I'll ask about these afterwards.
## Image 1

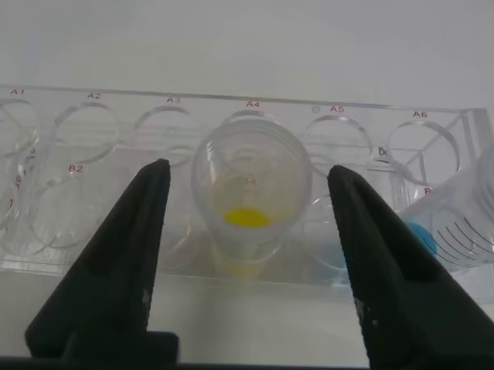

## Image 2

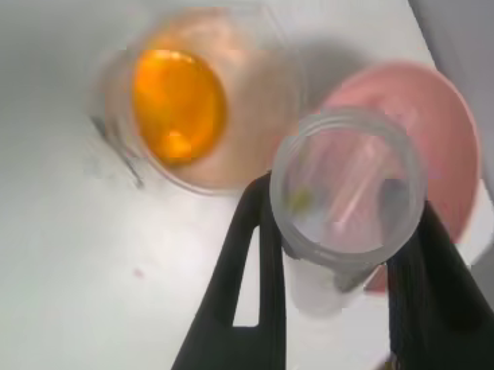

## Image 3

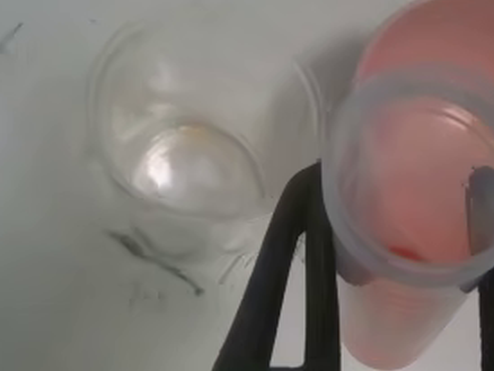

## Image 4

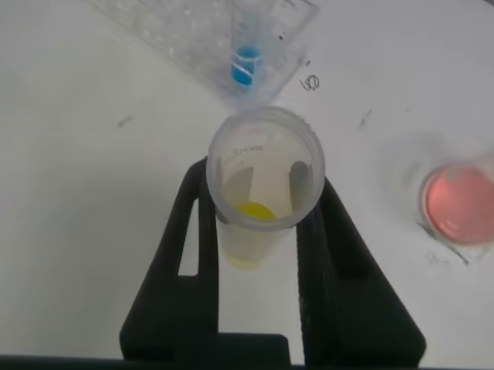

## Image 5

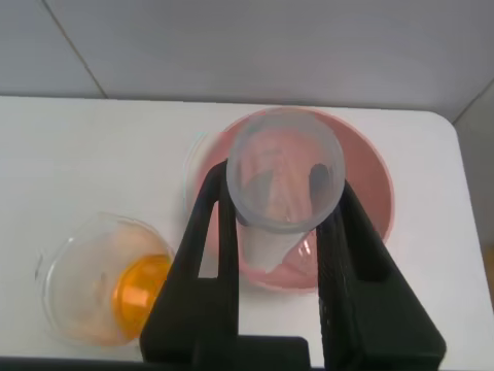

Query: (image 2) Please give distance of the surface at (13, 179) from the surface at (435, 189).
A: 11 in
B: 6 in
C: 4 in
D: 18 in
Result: A: 11 in
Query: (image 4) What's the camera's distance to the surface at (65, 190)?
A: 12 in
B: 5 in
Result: A: 12 in
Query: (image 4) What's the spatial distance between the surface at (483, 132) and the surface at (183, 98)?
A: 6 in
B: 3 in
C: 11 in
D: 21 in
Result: C: 11 in
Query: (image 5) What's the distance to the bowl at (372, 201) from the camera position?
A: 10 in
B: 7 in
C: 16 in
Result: A: 10 in
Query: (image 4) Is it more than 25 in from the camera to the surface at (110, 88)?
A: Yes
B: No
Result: B: No
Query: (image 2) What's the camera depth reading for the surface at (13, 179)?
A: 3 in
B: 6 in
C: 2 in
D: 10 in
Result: D: 10 in
